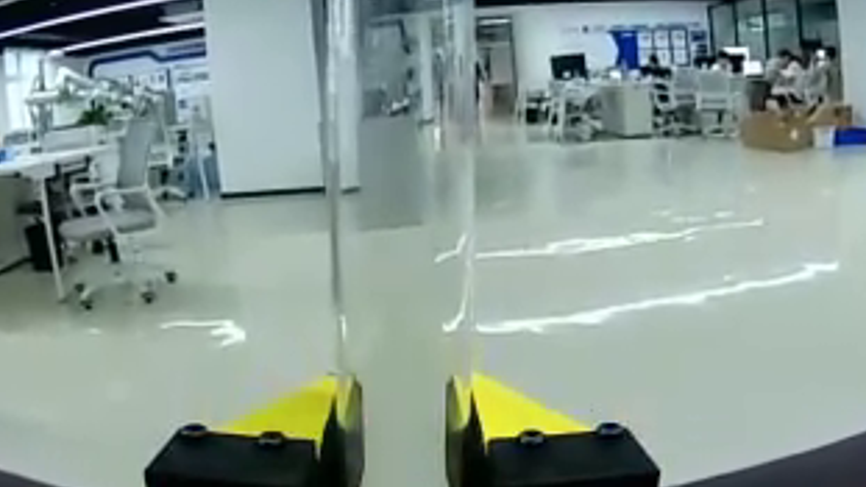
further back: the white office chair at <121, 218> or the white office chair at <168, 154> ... The white office chair at <168, 154>
